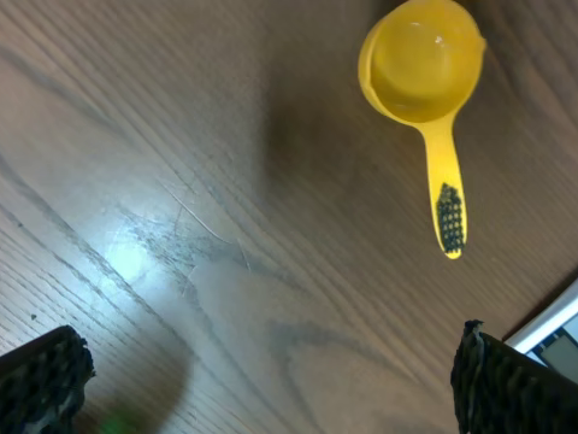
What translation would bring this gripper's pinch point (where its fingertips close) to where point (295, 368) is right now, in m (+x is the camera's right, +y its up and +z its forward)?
(0.009, -0.068, 0.170)

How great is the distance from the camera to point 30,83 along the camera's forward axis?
220mm

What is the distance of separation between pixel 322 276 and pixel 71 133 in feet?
0.582

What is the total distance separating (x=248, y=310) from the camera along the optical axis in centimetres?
25.5

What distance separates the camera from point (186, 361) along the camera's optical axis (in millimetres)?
256

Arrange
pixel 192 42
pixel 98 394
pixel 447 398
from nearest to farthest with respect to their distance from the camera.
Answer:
1. pixel 192 42
2. pixel 98 394
3. pixel 447 398

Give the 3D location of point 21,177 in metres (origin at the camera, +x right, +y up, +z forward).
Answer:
(-0.162, 0.024, 0.228)

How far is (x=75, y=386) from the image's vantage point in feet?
0.306

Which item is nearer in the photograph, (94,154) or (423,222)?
(94,154)

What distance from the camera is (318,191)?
0.810 ft

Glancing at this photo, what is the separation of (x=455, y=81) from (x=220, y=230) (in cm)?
16.4

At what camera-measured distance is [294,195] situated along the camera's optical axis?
0.246 metres

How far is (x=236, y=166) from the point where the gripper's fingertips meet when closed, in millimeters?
161

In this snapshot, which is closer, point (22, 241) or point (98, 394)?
point (22, 241)

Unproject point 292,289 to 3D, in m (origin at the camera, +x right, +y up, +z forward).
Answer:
(0.002, -0.047, 0.255)

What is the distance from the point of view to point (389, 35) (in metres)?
0.225

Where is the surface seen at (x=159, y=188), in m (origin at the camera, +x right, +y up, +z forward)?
(-0.079, 0.017, 0.237)

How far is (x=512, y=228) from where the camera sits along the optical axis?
0.264 m

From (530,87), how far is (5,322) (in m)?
0.365

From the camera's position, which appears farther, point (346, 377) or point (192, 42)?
point (346, 377)

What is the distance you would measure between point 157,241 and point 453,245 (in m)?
0.190

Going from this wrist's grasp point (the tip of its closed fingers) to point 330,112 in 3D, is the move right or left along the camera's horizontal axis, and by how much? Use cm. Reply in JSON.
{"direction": "right", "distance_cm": 3.0}

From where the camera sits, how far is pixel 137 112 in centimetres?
22.9

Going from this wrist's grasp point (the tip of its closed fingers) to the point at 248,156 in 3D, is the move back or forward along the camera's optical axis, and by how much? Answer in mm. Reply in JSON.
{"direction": "forward", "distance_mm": 144}

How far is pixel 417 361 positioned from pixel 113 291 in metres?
0.208

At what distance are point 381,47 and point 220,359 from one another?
21.9 centimetres

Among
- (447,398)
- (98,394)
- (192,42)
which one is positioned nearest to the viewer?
(192,42)
